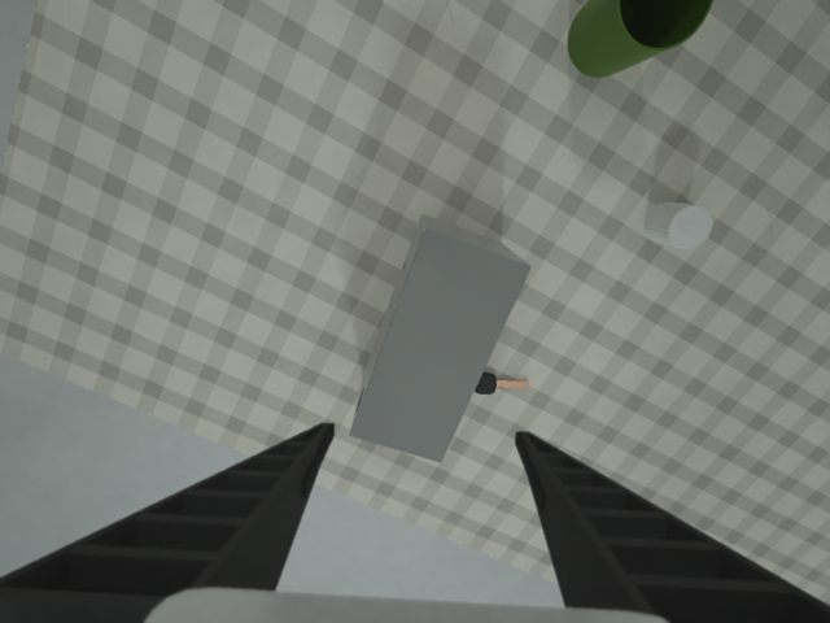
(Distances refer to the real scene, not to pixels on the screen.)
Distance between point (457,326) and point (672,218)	16 cm
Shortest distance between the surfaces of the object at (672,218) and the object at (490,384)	14 cm
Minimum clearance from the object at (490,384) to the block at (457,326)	2 cm
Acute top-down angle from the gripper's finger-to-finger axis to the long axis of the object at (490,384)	0°
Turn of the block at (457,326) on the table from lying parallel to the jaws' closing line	71°
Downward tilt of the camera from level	71°
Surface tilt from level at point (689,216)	1°
